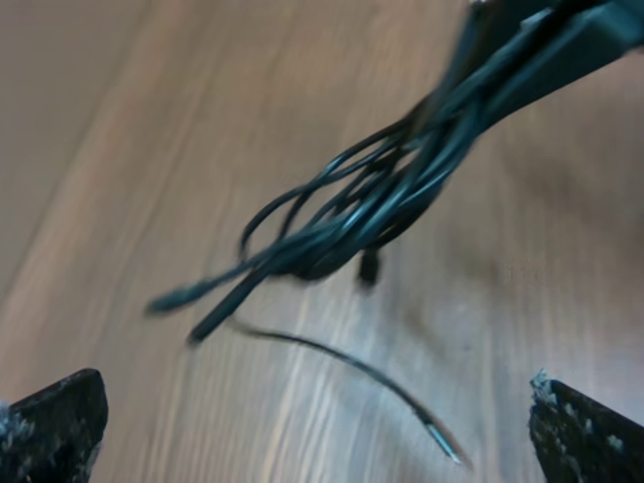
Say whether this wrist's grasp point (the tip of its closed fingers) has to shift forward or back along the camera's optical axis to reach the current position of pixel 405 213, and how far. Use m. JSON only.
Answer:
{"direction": "forward", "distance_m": 0.066}

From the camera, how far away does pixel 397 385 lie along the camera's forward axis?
358mm

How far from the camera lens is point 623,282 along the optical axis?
0.339m

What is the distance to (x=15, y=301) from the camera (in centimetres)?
51.5

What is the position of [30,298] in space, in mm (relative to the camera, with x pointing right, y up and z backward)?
(-343, -67, -510)

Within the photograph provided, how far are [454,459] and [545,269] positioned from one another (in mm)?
169

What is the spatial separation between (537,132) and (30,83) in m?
0.579

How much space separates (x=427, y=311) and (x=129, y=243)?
0.340 m

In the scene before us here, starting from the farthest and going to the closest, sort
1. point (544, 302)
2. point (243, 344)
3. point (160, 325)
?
point (160, 325), point (243, 344), point (544, 302)

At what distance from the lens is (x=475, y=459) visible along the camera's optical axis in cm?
32.2

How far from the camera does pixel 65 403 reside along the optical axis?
0.081 meters

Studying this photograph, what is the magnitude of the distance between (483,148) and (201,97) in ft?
1.163

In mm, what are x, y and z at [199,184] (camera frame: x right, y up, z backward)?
(-141, 66, -504)

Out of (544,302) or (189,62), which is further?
(189,62)

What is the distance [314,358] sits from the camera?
38.6 cm

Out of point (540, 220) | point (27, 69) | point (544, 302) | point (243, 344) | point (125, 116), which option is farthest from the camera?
point (125, 116)

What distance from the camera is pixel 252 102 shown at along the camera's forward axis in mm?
531

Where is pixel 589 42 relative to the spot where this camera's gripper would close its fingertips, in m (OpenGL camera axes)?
(0.090, 0.100, -0.048)

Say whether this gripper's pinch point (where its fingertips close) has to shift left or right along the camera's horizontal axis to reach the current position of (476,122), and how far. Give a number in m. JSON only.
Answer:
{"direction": "right", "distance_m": 0.061}

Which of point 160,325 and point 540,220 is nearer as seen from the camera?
point 540,220

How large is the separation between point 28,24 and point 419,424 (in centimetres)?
61.6

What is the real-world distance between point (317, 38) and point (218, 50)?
0.467 feet

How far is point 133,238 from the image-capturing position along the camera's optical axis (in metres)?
0.501

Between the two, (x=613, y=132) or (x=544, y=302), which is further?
(x=613, y=132)

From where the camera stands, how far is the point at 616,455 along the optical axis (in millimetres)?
69

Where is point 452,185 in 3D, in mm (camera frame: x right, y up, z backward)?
(124, 53, -413)

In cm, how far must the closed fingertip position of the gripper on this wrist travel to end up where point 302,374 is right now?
30.1
